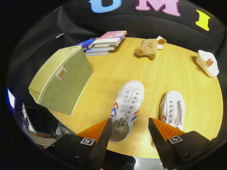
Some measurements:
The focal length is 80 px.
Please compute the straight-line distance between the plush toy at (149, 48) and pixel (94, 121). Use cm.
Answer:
About 46.3 centimetres.
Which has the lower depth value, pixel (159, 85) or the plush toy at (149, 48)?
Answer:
Pixel (159, 85).
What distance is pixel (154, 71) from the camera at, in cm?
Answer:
About 34.5 centimetres.
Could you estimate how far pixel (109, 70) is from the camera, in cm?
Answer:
About 40.3 centimetres.
